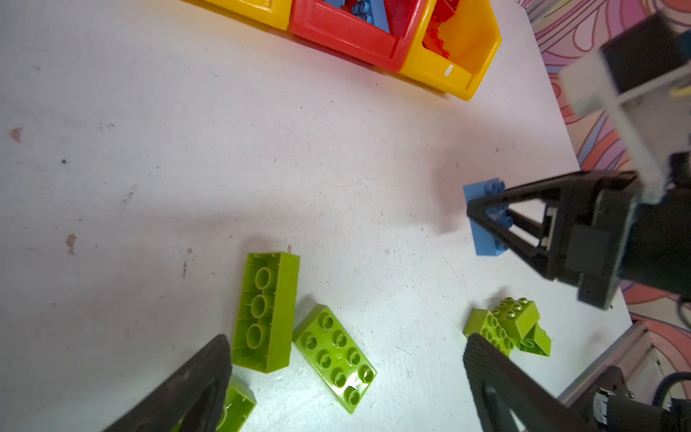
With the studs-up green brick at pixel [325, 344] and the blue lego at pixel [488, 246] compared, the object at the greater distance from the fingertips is the blue lego.
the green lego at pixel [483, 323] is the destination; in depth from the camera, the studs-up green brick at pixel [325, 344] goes farther
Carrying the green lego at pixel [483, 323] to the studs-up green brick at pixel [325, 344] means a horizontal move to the left in the frame.
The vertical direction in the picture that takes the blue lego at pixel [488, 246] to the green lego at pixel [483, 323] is down.
